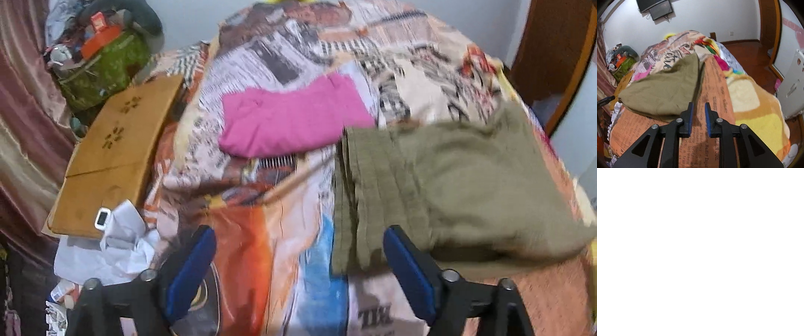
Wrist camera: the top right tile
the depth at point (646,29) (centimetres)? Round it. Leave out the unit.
101
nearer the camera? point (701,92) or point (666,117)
point (666,117)
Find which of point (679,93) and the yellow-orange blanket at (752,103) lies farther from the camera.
point (679,93)
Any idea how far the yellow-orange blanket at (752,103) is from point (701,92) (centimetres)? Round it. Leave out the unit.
16
